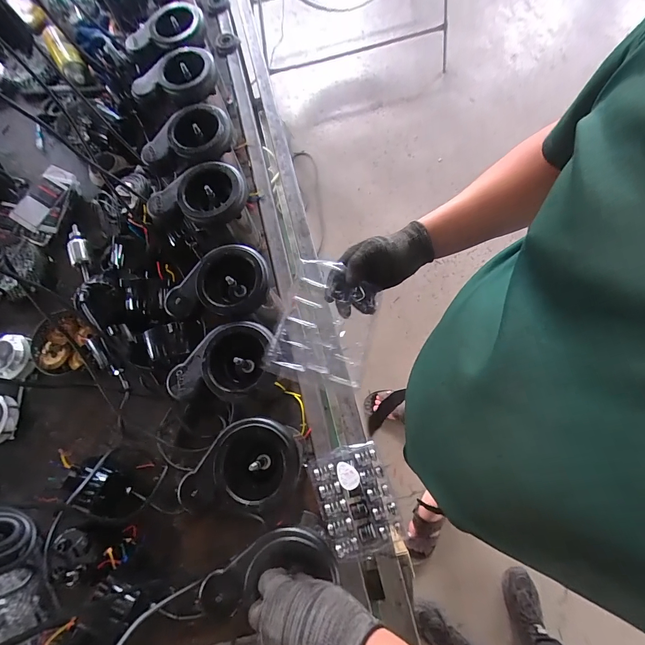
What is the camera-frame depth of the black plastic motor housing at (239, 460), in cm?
48.9
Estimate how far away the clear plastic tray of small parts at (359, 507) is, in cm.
60.1
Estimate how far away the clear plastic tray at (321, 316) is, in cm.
49.1
